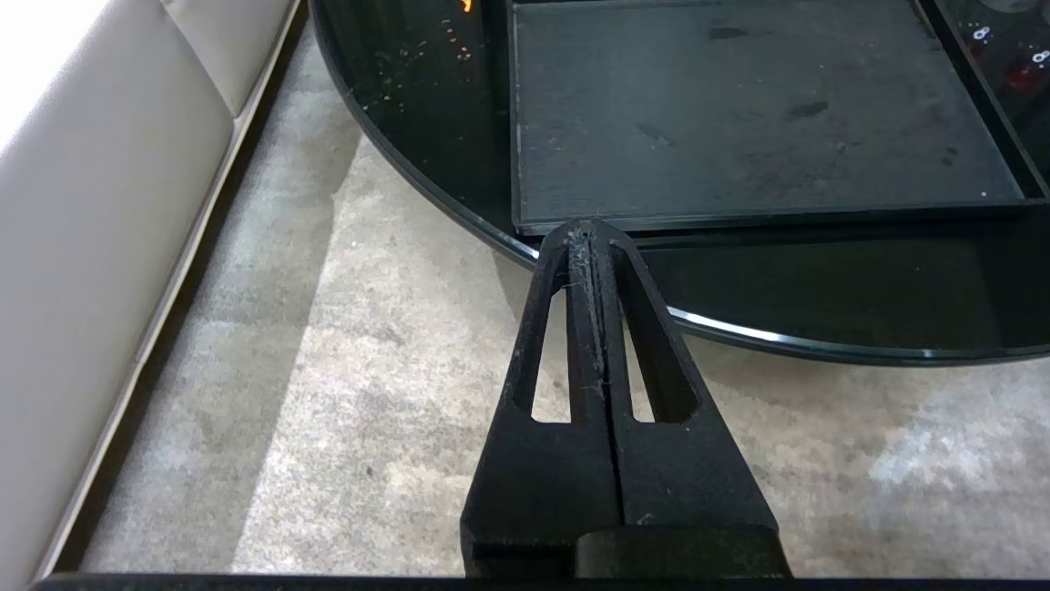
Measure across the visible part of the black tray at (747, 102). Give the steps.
Physical size ~ 36.1 cm
Endpoints: (511, 112), (989, 92)
Size in pixels = sqrt((989 - 511)**2 + (112 - 92)**2) = 478 px
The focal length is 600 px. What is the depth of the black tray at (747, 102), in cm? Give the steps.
Depth = focal length * physical size / size in pixels = 600 * 36.1 / 478 = 45.3 cm
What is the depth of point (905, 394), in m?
0.79
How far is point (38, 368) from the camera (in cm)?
55.5
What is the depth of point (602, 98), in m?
0.46
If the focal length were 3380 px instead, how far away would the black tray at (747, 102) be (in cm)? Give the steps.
Depth = focal length * physical size / size in pixels = 3380 * 36.1 / 478 = 255.3 cm
